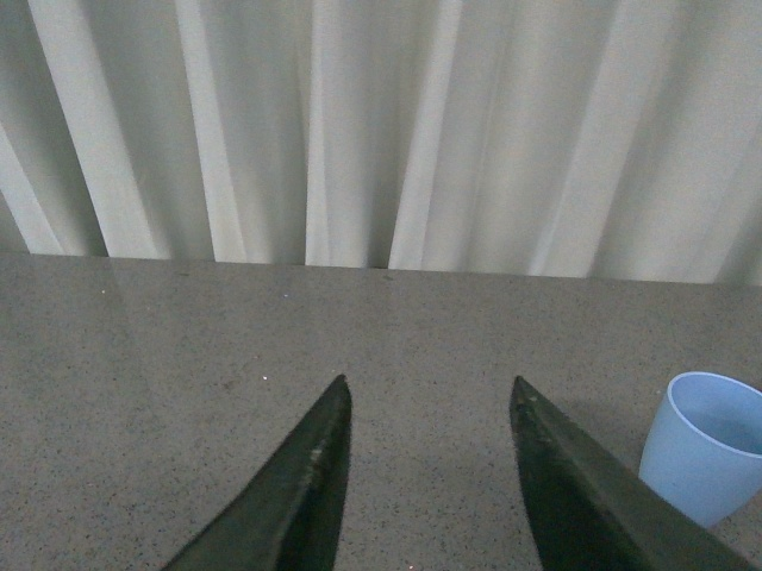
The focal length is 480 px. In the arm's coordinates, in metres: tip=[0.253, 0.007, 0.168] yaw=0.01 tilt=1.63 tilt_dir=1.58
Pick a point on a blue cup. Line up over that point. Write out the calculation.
Blue cup: at (703, 452)
Going straight down, the gripper lands: below the image
Gap right in the image ≈ 0.202 m
Gap up in the image ≈ 0.142 m
Image right, in the arm's axes = (cos(yaw), sin(yaw)) = (cos(0.01), sin(0.01)) = (1.000, 0.010)
Image up, in the arm's axes = (-sin(yaw), cos(yaw)) = (-0.010, 1.000)
Move = gap right · image right + gap up · image up = 0.202 · (1.000, 0.010) + 0.142 · (-0.010, 1.000) = (0.201, 0.144) m
Goal = tip + move = (0.253, 0.007) + (0.201, 0.144) = (0.454, 0.151) m
Length of the move = √(0.201² + 0.144²) = 0.247 m
Lined up before the move (within 0.02 m)? 0.247 ≥ 0.02, so no
